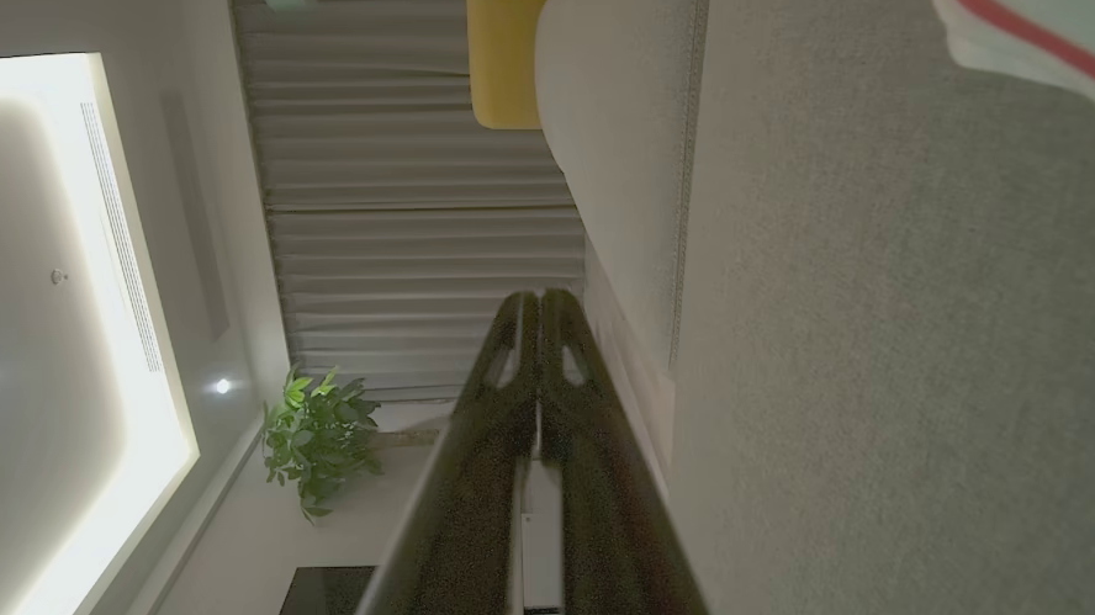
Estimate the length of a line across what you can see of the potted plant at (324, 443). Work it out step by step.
Real size ≈ 61.9 cm
Opposite edges: (261, 447), (371, 441)
Size in the image = √((371 − 261)² + (447 − 441)²) = 110 px
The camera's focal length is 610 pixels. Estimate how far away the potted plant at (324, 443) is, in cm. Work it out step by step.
Depth = focal length × real size / size in the image = 610 × 61.9 / 110 = 343.3 cm
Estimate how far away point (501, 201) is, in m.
3.94
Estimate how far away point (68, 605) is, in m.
2.66
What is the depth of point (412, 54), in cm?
362.3
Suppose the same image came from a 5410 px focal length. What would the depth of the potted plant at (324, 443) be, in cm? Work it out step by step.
Depth = focal length × real size / size in the image = 5410 × 61.9 / 110 = 3044.4 cm
